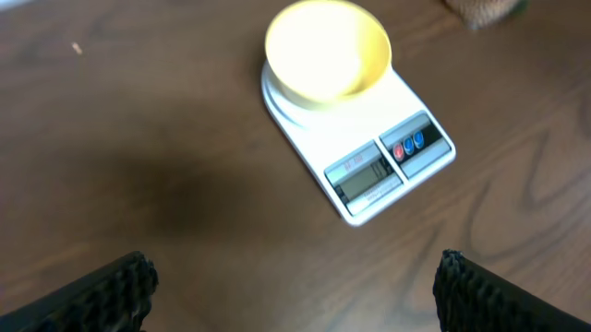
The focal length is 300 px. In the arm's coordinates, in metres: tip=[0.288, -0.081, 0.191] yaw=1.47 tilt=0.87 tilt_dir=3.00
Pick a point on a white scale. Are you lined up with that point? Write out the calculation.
White scale: pixel (372, 143)
Going straight down, the gripper lands at: (284, 288)
Offset right in the image ~ 0.088 m
Offset up in the image ~ 0.142 m
Image right, in the arm's axes = (cos(yaw), sin(yaw)) = (cos(1.47), sin(1.47)) = (0.101, 0.995)
Image up, in the arm's axes = (-sin(yaw), cos(yaw)) = (-0.995, 0.101)
Move = offset right * image right + offset up * image up = 0.088 * (0.101, 0.995) + 0.142 * (-0.995, 0.101) = (-0.132, 0.102) m
Goal = tip + move = (0.288, -0.081) + (-0.132, 0.102) = (0.156, 0.021) m
Distance to move = sqrt((-0.132)**2 + 0.102**2) = 0.167 m
Lined up (within 0.02 m)? 0.167 >= 0.02, so no
